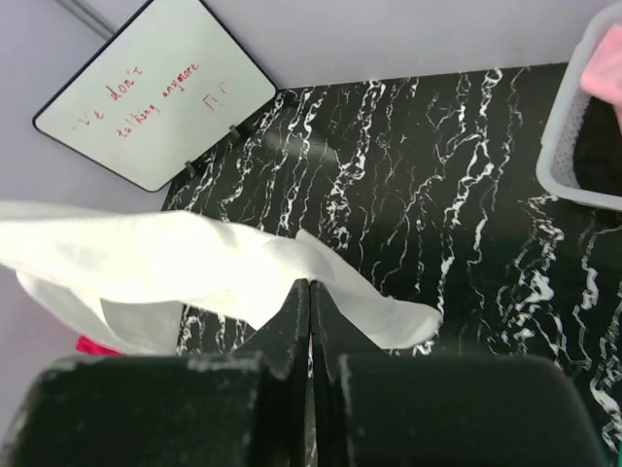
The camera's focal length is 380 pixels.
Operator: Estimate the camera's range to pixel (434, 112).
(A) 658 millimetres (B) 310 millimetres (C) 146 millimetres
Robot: A
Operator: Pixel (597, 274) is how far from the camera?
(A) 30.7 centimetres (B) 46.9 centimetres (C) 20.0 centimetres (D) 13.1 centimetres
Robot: B
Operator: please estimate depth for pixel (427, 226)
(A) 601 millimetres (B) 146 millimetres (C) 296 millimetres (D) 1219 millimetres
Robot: A
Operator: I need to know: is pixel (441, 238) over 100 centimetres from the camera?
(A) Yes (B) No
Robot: B
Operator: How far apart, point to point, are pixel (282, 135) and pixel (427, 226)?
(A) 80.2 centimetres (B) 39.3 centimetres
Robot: B
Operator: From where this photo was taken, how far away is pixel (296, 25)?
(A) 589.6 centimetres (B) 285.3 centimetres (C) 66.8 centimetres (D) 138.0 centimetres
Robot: C
